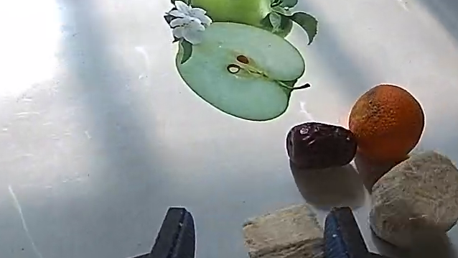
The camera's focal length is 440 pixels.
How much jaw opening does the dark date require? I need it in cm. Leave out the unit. 1.8
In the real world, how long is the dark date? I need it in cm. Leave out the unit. 2.7
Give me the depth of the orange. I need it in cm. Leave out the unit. 16.5
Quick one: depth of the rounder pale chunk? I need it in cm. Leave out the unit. 14.2
